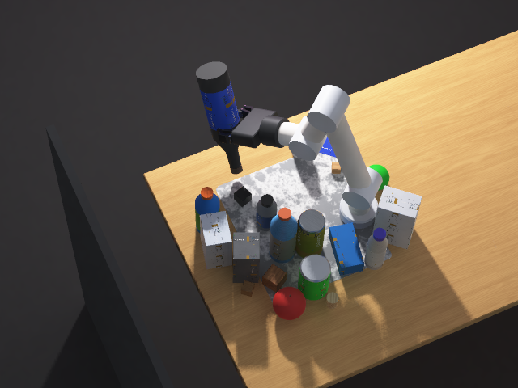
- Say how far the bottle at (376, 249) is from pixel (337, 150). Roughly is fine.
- 0.3 m.
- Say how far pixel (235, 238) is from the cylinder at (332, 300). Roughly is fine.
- 0.3 m.
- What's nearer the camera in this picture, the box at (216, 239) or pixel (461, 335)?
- The box at (216, 239).
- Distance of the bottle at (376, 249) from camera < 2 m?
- No.
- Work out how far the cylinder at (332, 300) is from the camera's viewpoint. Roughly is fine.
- 3.2 m.
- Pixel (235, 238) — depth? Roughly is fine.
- 3.2 m.
